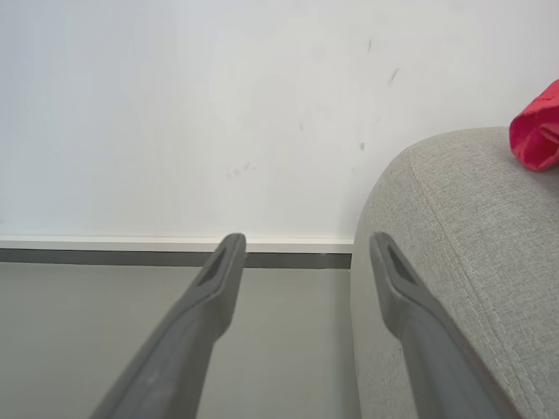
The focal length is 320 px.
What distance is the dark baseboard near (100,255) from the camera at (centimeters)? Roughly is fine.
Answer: 65 cm.
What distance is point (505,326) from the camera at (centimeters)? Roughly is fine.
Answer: 13 cm.
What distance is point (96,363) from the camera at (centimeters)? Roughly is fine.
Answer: 49 cm.
